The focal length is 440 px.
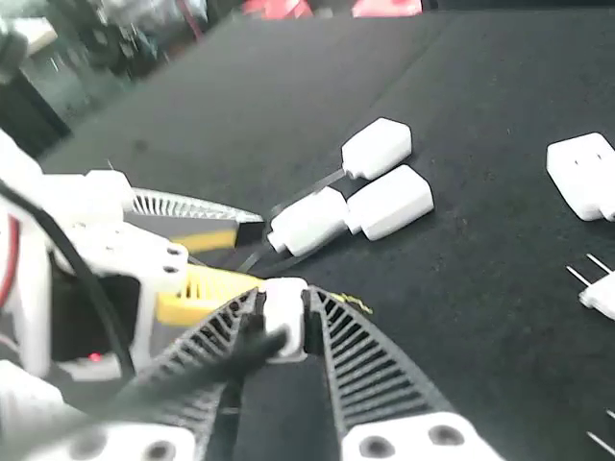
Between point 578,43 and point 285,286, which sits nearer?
point 285,286

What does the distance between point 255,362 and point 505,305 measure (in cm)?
15.9

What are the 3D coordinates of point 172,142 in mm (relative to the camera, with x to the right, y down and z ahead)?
(-130, -82, 438)

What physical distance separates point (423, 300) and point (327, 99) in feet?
0.731

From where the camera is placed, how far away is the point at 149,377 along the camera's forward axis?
88mm

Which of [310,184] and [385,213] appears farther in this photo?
[310,184]

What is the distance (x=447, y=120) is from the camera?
31.7cm

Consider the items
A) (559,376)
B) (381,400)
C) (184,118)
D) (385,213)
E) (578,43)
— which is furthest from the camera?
(184,118)

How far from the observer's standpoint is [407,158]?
0.305m

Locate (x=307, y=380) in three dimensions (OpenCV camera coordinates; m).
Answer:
(0.003, 0.082, 0.228)

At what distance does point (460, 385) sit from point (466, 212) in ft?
0.337

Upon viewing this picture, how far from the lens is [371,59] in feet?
1.339

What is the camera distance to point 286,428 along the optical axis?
217 mm

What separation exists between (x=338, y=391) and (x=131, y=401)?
0.039 metres

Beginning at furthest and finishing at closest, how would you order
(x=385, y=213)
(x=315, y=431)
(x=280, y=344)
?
(x=385, y=213), (x=315, y=431), (x=280, y=344)

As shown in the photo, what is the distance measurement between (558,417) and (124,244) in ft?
0.603

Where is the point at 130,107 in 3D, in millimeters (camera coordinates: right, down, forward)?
(-206, -141, 525)

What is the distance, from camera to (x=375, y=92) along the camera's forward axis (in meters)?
0.371

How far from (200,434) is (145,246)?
0.080 metres

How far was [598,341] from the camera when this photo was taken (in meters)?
0.193

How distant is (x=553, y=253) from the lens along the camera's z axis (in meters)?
0.226

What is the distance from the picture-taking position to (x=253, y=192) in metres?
0.342

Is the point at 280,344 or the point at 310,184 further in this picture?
the point at 310,184
